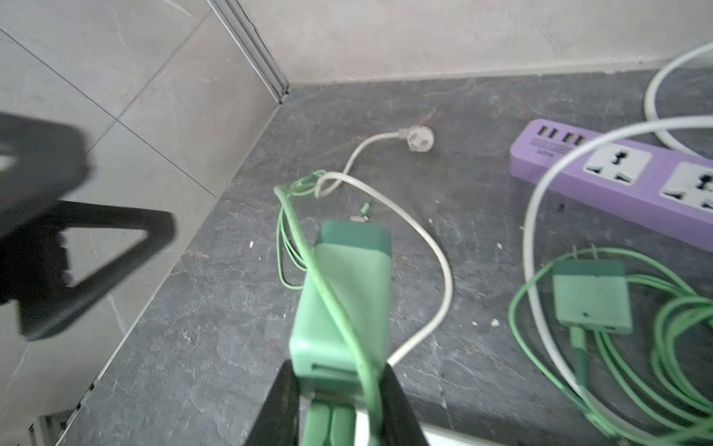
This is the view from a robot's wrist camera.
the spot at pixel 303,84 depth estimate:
58.5 centimetres
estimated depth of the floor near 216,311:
38.8 centimetres
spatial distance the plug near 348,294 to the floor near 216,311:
37.9 centimetres
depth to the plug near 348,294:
7.9 centimetres
